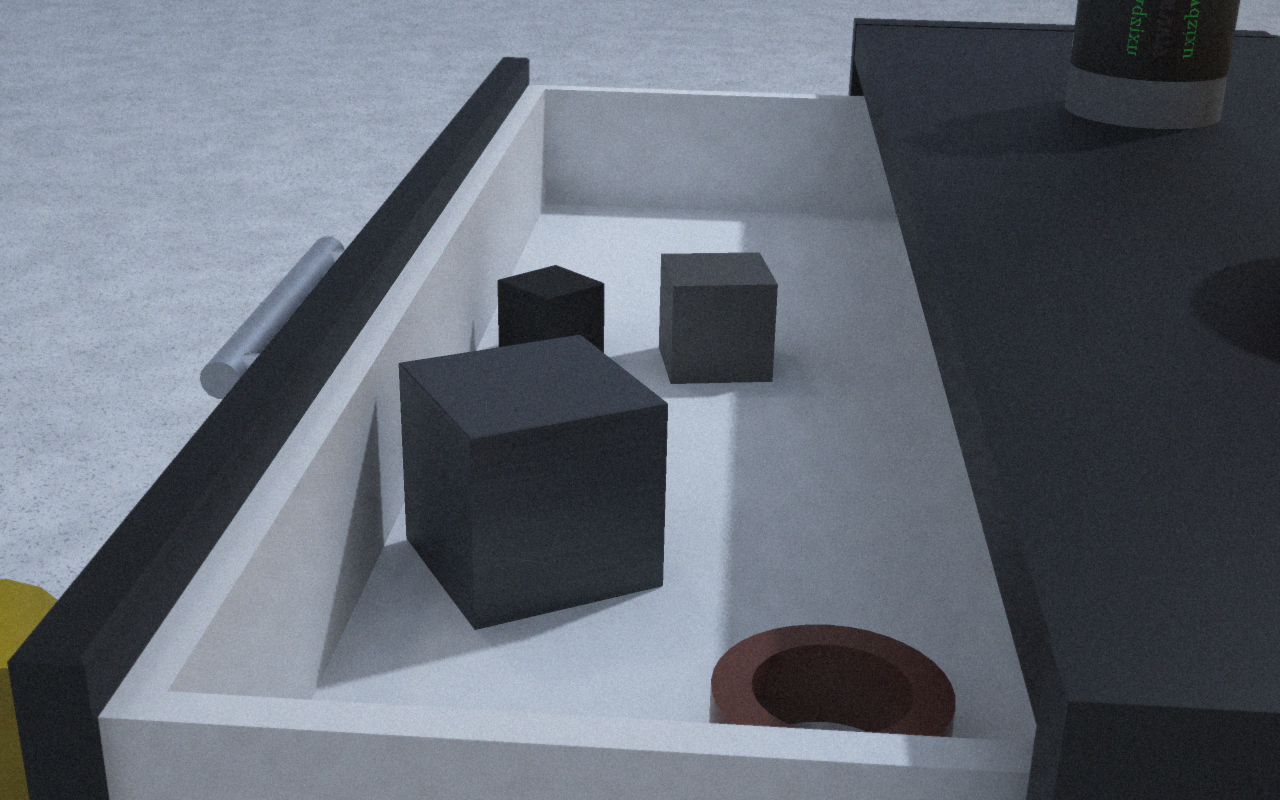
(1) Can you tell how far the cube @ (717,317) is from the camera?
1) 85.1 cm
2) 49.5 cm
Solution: 2)
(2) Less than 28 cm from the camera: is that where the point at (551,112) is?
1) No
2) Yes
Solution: 1)
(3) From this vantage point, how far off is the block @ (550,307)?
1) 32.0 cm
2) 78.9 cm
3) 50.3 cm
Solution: 3)
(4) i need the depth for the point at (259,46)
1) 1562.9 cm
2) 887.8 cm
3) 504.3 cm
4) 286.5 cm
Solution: 4)
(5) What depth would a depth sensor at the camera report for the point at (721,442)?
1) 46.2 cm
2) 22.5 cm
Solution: 1)
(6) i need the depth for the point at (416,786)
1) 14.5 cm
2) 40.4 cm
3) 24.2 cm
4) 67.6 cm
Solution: 3)
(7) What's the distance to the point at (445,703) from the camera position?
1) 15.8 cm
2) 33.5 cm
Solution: 2)
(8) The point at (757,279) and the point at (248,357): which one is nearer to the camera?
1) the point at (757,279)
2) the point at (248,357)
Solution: 2)
